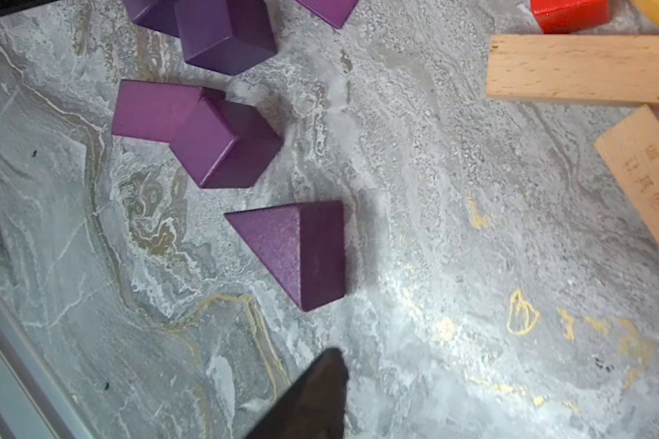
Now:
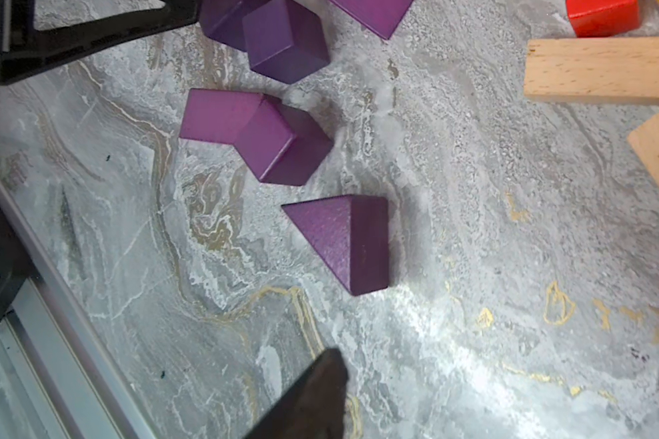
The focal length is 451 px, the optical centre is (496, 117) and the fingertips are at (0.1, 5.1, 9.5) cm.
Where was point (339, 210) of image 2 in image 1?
[287, 220]
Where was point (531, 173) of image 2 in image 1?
[494, 177]
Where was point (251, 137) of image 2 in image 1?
[189, 137]
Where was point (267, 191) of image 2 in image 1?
[212, 193]
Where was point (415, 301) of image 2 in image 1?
[374, 310]
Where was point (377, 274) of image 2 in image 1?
[331, 284]
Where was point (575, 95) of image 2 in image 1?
[541, 96]
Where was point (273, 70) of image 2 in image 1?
[213, 62]
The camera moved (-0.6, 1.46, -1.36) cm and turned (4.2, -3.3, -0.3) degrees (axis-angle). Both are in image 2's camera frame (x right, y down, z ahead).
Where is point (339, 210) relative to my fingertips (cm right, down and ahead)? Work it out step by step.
Same point in image 1: (287, 220)
Lens distortion: small
With the camera's turn undone = (287, 220) rotated by (-4.2, 3.3, 0.3) degrees = (313, 251)
Disparity in y = 251 - 210 = 41 px
Pixels from centre = 251 - 117 = 134 px
Depth = (focal length * move down - pixels from centre * move ahead) / disparity = (451 * 1.46 - 134 * (-1.36)) / 41 = (658.46 - (-182.24)) / 41 = 840.7 / 41 = 20.5 cm
Right of the camera ~ -7.1 cm
Down from the camera ~ 4.0 cm
Offset = (right, down, depth) - fingertips = (-7.1, 4.0, 20.5) - (0.1, 5.1, 9.5) = (-7.2, -1.1, 11.0) cm
Between the fingers? no
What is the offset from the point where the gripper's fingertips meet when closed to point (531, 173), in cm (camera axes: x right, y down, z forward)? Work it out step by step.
Same point in image 1: (494, 177)
Lens distortion: small
With the camera's turn undone = (494, 177) rotated by (-4.2, 3.3, 0.3) degrees = (520, 211)
Disparity in y = 211 - 173 = 38 px
Pixels from centre = 211 - 117 = 94 px
Depth = (focal length * move down - pixels from centre * move ahead) / disparity = (451 * 1.46 - 94 * (-1.36)) / 38 = (658.46 - (-127.84)) / 38 = 786.3 / 38 = 20.7 cm
Right of the camera ~ 1.6 cm
Down from the camera ~ 2.4 cm
Offset = (right, down, depth) - fingertips = (1.6, 2.4, 20.7) - (0.1, 5.1, 9.5) = (1.5, -2.7, 11.2) cm
Between the fingers? no
